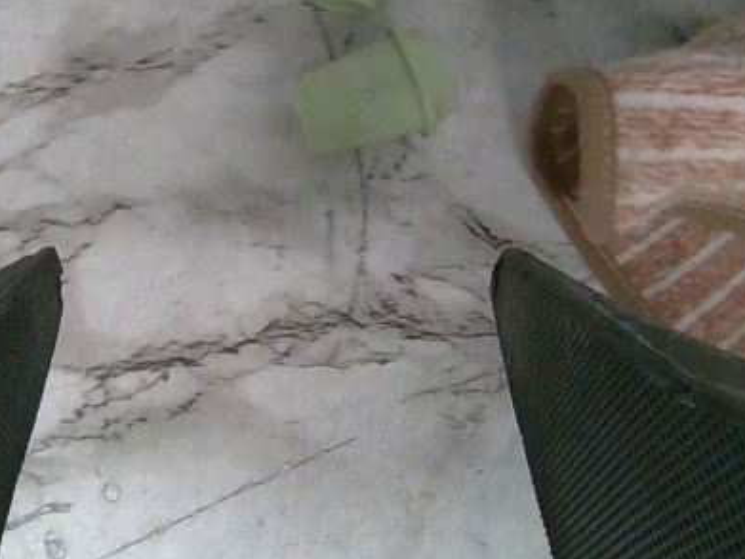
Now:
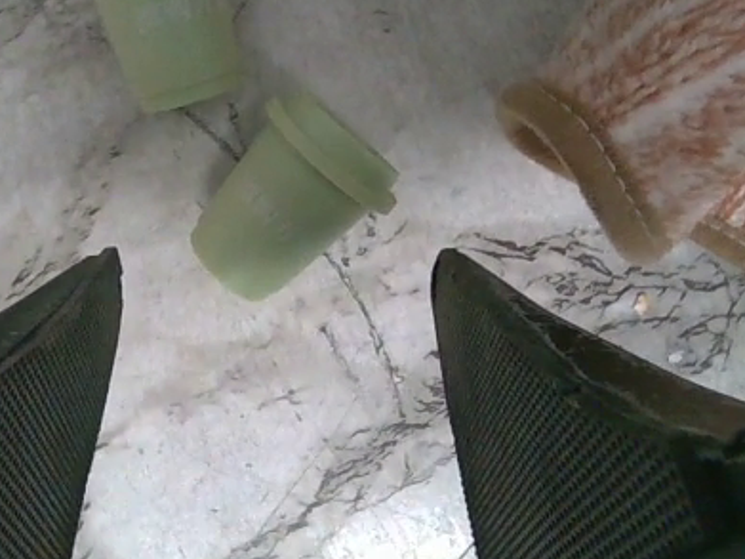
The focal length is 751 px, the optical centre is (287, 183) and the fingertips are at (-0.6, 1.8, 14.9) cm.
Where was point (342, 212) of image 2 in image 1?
[407, 115]
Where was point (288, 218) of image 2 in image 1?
[370, 98]
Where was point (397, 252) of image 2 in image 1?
[407, 191]
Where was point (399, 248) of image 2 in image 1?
[410, 189]
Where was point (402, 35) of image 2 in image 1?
[483, 55]
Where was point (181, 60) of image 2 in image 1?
out of view
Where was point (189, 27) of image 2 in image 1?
out of view
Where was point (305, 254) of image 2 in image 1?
[360, 137]
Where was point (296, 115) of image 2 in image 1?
[413, 35]
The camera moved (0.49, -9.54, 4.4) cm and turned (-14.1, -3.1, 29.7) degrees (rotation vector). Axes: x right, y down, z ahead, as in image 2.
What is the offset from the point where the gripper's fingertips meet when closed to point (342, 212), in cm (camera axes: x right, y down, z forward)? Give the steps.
In image 1: (407, 115)
Lens distortion: small
Corrected for the turn = (407, 115) rotated by (14.1, 3.1, -29.7) degrees = (354, -139)
Shift in y = -139 − 212 = -351 px
Pixels from centre = -139 − 183 = -322 px
Depth = (focal length × move down − pixels from centre × move ahead) ÷ shift = (751 × (-9.54) − (-322) × 4.4) ÷ (-351) = (-7164.54 − (-1416.8)) ÷ (-351) = -5747.74 ÷ (-351) = 16.4 cm
Right of the camera = (x − centre x) × depth ÷ focal length = (342 − 287) × 16.4 ÷ 751 = 1.2 cm
Down from the camera = (y − centre y) × depth ÷ focal length = (212 − 183) × 16.4 ÷ 751 = 0.6 cm
From the fingertips = (right, down, depth) − fingertips = (1.2, 0.6, 16.4) − (-0.6, 1.8, 14.9) = (1.8, -1.2, 1.5) cm
Would the fingertips close on that exact spot? no
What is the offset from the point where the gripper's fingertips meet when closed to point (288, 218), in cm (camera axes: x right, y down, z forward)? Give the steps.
In image 1: (370, 98)
Lens distortion: small
Corrected for the turn = (370, 98) rotated by (14.1, 3.1, -29.7) degrees = (310, -135)
Shift in y = -135 − 218 = -353 px
Pixels from centre = -135 − 183 = -318 px
Depth = (focal length × move down − pixels from centre × move ahead) ÷ shift = (751 × (-9.54) − (-318) × 4.4) ÷ (-353) = (-7164.54 − (-1399.2)) ÷ (-353) = -5765.34 ÷ (-353) = 16.3 cm
Right of the camera = (x − centre x) × depth ÷ focal length = (288 − 287) × 16.3 ÷ 751 = 0.0 cm
Down from the camera = (y − centre y) × depth ÷ focal length = (218 − 183) × 16.3 ÷ 751 = 0.8 cm
From the fingertips = (right, down, depth) − fingertips = (0.0, 0.8, 16.3) − (-0.6, 1.8, 14.9) = (0.6, -1.0, 1.4) cm
Would the fingertips close on that exact spot? no
